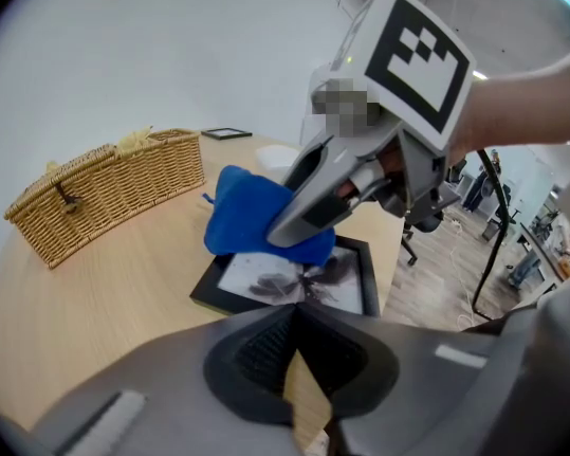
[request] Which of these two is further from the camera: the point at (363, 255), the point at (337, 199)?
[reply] point at (363, 255)
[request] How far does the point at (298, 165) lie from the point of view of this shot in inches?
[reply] 5.9
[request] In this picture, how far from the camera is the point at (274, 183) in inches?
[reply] 5.2
